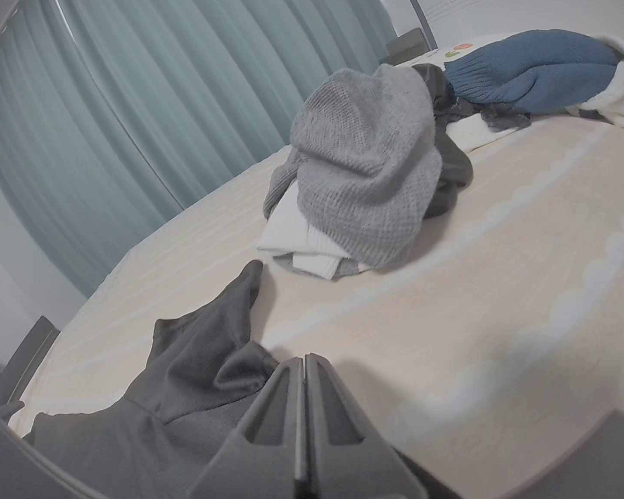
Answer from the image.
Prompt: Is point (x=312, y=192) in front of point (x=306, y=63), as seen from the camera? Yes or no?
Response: Yes

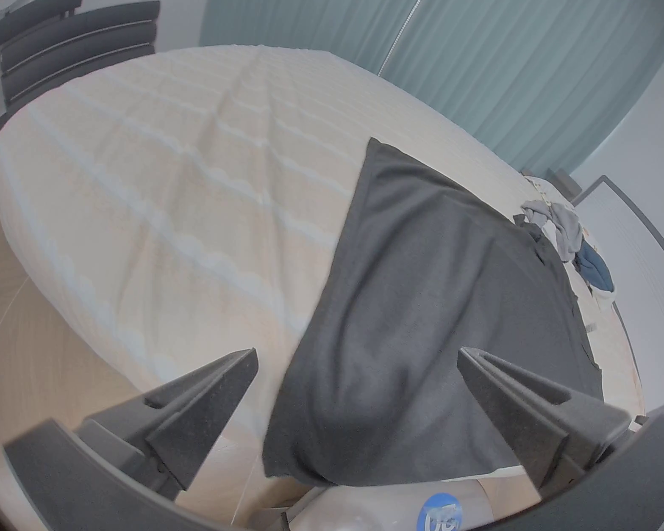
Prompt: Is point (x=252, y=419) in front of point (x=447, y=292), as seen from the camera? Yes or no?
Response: Yes

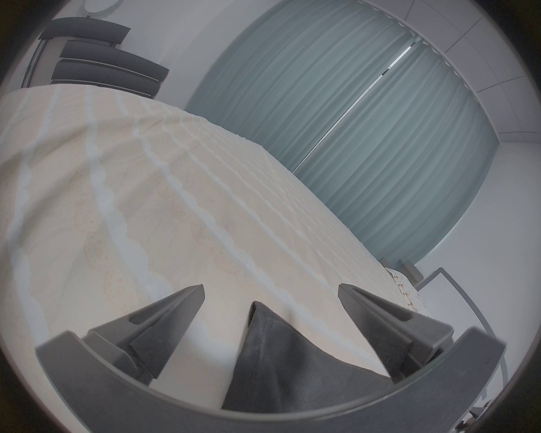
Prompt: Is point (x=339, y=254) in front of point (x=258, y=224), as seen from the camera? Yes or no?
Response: No

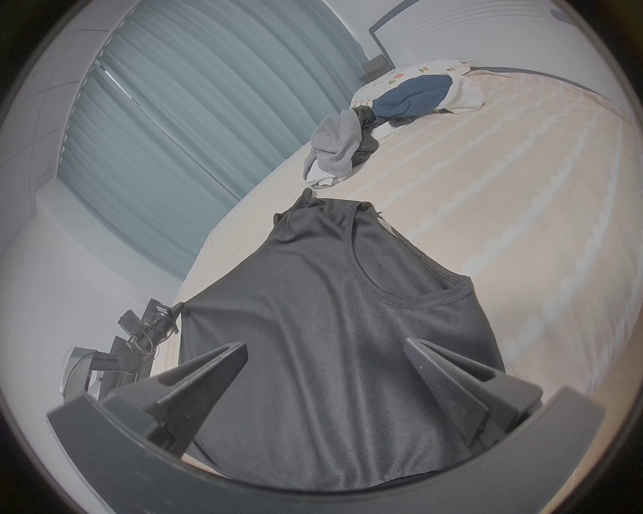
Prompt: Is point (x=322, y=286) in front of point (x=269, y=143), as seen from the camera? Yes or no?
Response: Yes

